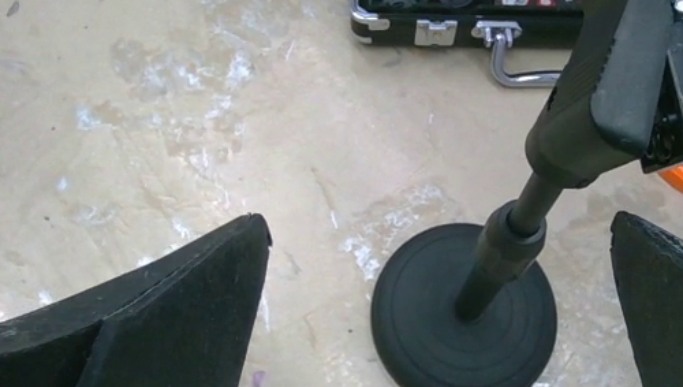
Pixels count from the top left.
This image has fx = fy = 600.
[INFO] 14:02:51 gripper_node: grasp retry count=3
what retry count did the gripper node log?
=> The gripper node logged a grasp retry count of 3.
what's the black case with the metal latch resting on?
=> It's on a worn beige floor with whitish scuffs and stains.
Distance of the spot at pixel <586, 99> from the lens? In centimetres, please. Return JSON.
=> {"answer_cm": 10.0}
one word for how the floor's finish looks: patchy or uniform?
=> Patchy
How far from the camera would you say the stand seen at <463, 346> is? In centimetres, please. Return JSON.
=> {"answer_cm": 33.1}
What depth does the camera see the spot at pixel <461, 0> at? In centimetres, please. Return JSON.
=> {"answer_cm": 42.3}
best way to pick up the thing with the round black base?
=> Grip the upright pole, lift slowly
